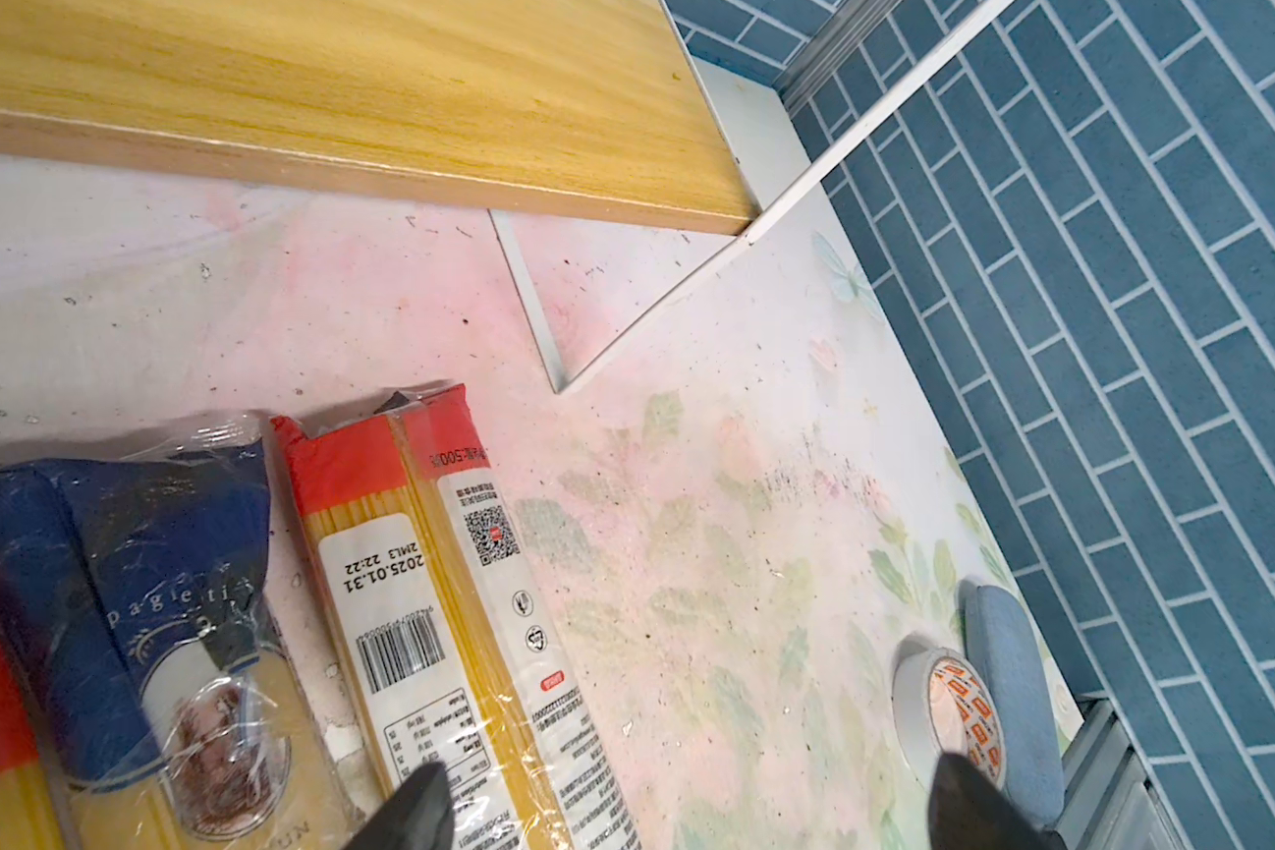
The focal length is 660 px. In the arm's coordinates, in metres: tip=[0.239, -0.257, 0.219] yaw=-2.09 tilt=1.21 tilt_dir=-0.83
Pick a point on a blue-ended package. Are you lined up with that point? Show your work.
Blue-ended package: pixel (119, 551)
Going straight down, the gripper lands at: (327, 843)
Offset right in the picture: about -0.083 m
Offset up in the picture: about 0.067 m
Picture right, in the arm's axes = (cos(yaw), sin(yaw)) = (cos(-2.09), sin(-2.09)) = (-0.496, -0.868)
Picture up, in the arm's axes = (-sin(yaw), cos(yaw)) = (0.868, -0.496)
Move = offset right * picture right + offset up * picture up = -0.083 * (-0.496, -0.868) + 0.067 * (0.868, -0.496) = (0.099, 0.039) m
Goal = tip + move = (0.239, -0.257) + (0.099, 0.039) = (0.338, -0.218) m
Distance to move = sqrt(0.099^2 + 0.039^2) = 0.106 m
Lined up (within 0.02 m)? 0.106 >= 0.02, so no
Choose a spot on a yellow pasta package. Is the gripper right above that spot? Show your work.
Yellow pasta package: pixel (447, 641)
Going straight down, the gripper lands at: (327, 843)
Offset right in the picture: about 0.023 m
Offset up in the picture: about 0.062 m
Picture right, in the arm's axes = (cos(yaw), sin(yaw)) = (cos(-2.09), sin(-2.09)) = (-0.496, -0.868)
Picture up, in the arm's axes = (-sin(yaw), cos(yaw)) = (0.868, -0.496)
Move = offset right * picture right + offset up * picture up = 0.023 * (-0.496, -0.868) + 0.062 * (0.868, -0.496) = (0.042, -0.051) m
Goal = tip + move = (0.239, -0.257) + (0.042, -0.051) = (0.281, -0.308) m
Distance to move = sqrt(0.042^2 + (-0.051)^2) = 0.066 m
Lined up (within 0.02 m)? 0.066 >= 0.02, so no
